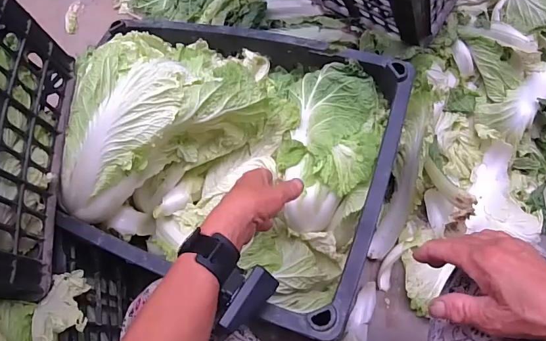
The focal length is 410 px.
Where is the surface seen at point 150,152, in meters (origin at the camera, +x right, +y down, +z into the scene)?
(-0.149, -0.024, 0.477)

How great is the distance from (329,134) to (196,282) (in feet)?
0.855

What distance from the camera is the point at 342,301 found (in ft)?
1.198

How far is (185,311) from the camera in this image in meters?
0.285

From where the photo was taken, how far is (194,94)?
0.459 metres

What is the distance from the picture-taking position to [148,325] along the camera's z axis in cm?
26.3

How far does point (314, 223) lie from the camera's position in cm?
50.5

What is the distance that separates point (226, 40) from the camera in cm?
55.8

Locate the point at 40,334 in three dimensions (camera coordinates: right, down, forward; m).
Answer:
(-0.296, 0.196, 0.417)

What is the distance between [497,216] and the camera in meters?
0.610

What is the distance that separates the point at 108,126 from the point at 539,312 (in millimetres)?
465

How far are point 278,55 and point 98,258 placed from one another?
0.394 metres

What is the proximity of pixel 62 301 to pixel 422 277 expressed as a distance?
52.4cm

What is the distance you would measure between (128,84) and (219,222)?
0.219 m

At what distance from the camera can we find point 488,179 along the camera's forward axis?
2.064 feet

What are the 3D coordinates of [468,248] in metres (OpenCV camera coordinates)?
(0.142, 0.053, 0.265)

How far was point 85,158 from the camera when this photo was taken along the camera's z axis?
0.462 m
